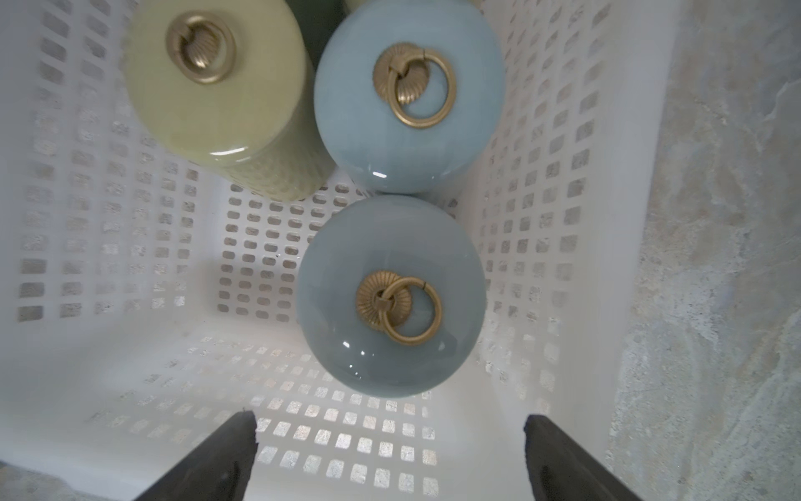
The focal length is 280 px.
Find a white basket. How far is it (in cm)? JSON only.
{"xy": [151, 336], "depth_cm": 18.8}
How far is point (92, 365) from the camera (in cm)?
15.4
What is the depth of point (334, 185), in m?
0.214
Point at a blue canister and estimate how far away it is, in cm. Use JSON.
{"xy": [410, 70], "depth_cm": 10.9}
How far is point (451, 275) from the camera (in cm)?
11.7
